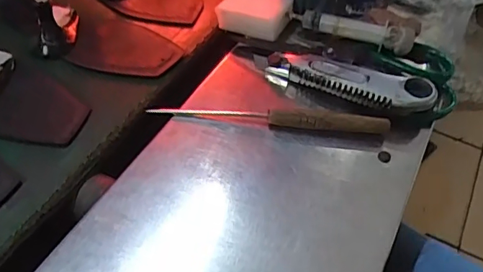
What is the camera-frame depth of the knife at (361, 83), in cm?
43.3
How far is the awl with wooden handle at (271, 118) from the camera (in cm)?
40.7
